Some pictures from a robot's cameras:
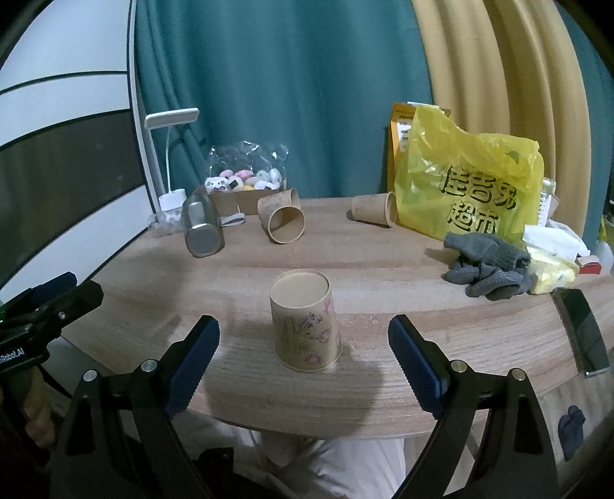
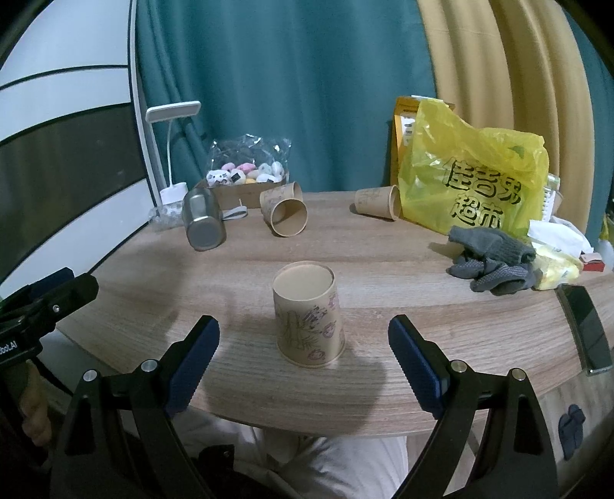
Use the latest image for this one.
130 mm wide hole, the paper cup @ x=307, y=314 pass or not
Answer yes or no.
yes
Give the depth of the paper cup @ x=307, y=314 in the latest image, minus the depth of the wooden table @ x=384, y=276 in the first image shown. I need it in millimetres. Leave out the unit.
-149
